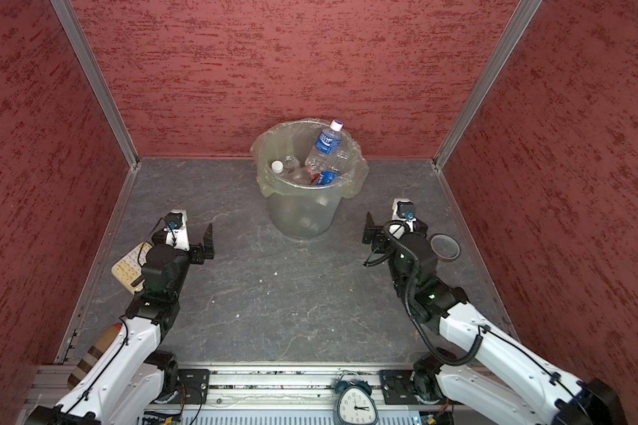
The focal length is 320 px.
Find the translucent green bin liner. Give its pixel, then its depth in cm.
(305, 155), 97.0 cm
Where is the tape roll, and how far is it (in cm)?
(444, 247), 100.3 cm
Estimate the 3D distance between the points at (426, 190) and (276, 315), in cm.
69.0
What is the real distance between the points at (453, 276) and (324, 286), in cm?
38.6
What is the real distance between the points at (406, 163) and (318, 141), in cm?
50.1
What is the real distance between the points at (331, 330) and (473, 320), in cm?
38.8
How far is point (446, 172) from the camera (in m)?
1.254
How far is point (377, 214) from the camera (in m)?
1.085
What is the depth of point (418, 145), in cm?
121.6
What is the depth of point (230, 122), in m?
1.134
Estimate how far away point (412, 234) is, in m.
0.615
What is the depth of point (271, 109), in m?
1.090
